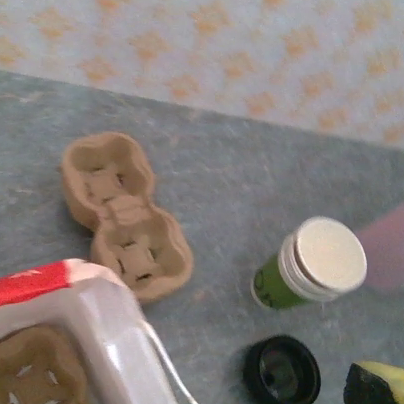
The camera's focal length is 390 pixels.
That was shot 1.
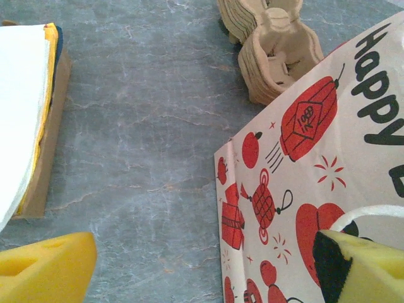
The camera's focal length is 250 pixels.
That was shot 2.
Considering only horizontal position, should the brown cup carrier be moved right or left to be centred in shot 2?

left

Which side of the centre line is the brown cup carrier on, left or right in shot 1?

left

